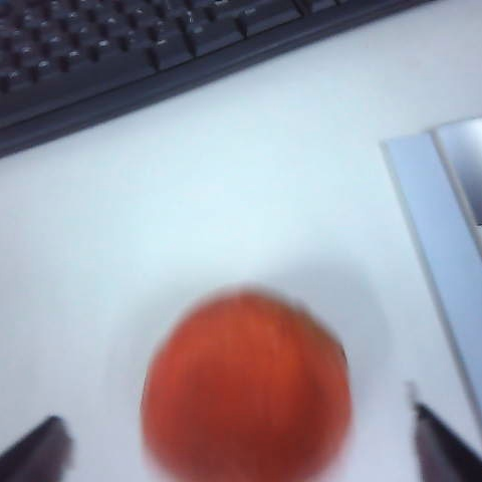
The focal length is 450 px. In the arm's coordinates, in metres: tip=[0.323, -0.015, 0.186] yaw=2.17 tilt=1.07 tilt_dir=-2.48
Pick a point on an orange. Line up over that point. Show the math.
Orange: at (247, 382)
Where the gripper would land: (264, 456)
Gap right in the image ≈ -0.006 m
Gap up in the image ≈ 0.020 m
Image right, in the arm's axes = (cos(yaw), sin(yaw)) = (cos(2.17), sin(2.17)) = (-0.564, 0.826)
Image up, in the arm's axes = (-sin(yaw), cos(yaw)) = (-0.826, -0.564)
Move = gap right × image right + gap up × image up = -0.006 × (-0.564, 0.826) + 0.020 × (-0.826, -0.564) = (-0.013, -0.016) m
New position = tip + move = (0.323, -0.015) + (-0.013, -0.016) = (0.310, -0.031) m
Length of the move = √((-0.013)² + (-0.016)²) = 0.021 m
Lined up already (within 0.02 m)? 0.021 ≥ 0.02, so no
